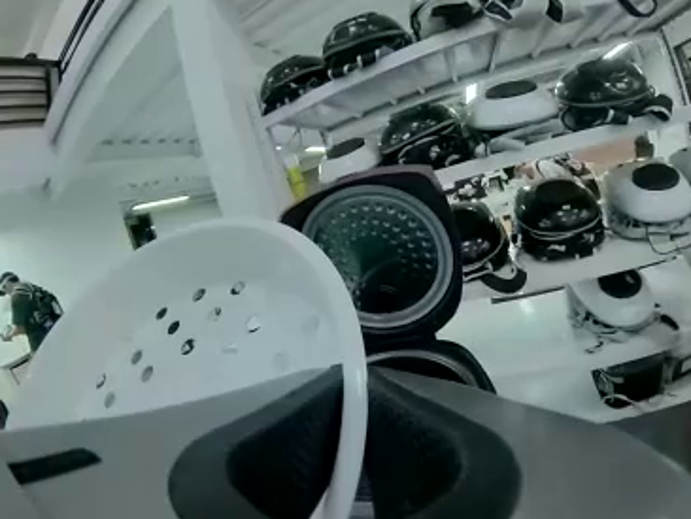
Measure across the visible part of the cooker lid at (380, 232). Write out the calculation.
True size ≈ 27.4 cm
Edges: (342, 178), (447, 324)
Size in pixels = √((447 − 342)² + (324 − 178)²) = 180 px
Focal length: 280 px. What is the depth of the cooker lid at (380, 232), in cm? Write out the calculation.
Distance = focal length × true size / size in pixels = 280 × 27.4 / 180 = 42.6 cm
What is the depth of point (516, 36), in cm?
89.3
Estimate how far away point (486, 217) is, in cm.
107.8
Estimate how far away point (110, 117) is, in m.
1.841
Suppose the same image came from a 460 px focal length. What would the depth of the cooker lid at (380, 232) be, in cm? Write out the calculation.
Distance = focal length × true size / size in pixels = 460 × 27.4 / 180 = 70.0 cm
